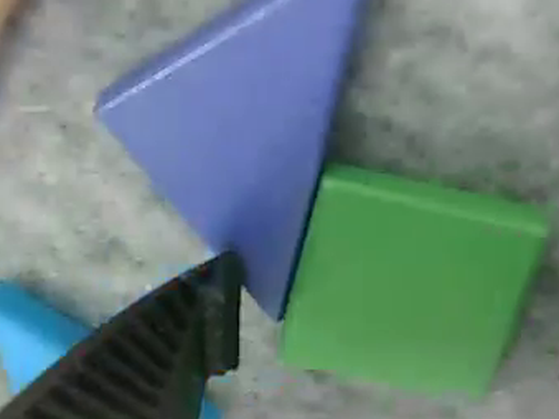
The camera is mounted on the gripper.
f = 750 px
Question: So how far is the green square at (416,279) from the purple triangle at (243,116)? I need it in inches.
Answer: 1.4

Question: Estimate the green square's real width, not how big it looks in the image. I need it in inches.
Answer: 1.3

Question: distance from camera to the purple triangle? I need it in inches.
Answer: 4.1

